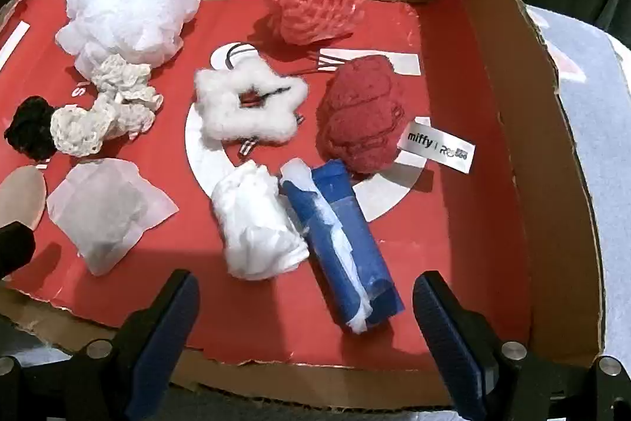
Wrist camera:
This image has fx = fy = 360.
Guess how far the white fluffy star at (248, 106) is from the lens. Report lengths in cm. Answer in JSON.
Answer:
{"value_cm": 19.5}
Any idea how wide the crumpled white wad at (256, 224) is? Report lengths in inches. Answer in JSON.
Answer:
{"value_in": 1.2}
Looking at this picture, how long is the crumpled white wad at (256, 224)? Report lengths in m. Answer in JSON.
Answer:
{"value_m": 0.050}
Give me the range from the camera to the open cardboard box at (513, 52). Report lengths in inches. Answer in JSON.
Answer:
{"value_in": 5.5}
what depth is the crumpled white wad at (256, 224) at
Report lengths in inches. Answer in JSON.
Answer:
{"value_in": 5.9}
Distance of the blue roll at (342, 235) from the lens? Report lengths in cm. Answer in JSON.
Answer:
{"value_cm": 14.5}
